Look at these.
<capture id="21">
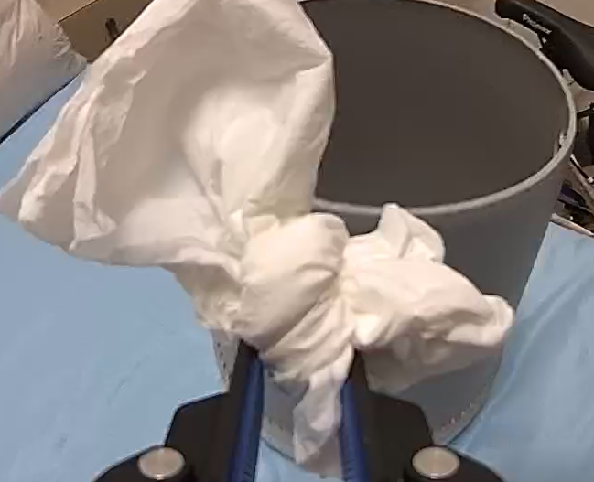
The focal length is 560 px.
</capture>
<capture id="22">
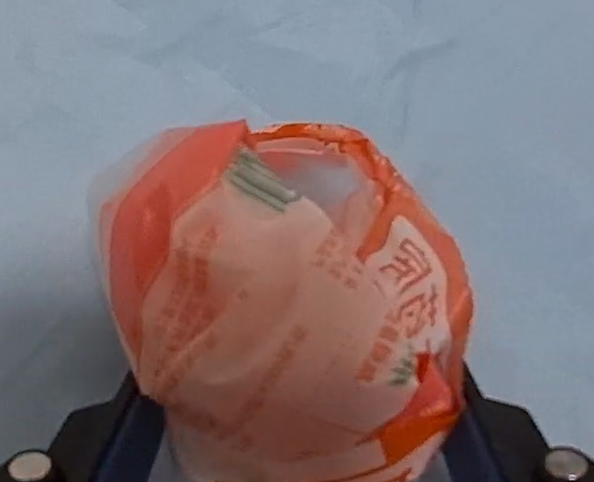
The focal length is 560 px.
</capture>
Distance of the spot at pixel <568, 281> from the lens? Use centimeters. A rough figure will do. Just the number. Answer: 15
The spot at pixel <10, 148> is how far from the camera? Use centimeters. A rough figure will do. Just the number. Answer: 16
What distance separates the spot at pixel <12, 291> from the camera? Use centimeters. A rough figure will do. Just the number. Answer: 14
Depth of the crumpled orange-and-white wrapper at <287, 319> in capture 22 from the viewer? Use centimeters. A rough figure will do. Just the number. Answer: 9
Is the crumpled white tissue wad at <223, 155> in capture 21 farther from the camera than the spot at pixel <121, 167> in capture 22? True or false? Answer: False.
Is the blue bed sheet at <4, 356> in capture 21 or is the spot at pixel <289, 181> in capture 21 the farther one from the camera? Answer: blue bed sheet at <4, 356> in capture 21
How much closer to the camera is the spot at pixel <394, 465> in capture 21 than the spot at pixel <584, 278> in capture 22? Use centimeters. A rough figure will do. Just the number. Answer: 7
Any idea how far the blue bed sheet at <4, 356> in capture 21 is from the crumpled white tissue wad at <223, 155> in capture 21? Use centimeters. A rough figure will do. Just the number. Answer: 50
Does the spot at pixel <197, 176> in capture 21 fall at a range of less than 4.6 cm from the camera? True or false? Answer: False.
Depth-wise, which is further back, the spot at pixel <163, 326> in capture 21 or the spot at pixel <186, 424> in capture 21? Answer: spot at pixel <163, 326> in capture 21
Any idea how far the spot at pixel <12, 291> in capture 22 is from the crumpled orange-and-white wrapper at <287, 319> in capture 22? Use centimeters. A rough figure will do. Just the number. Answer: 10
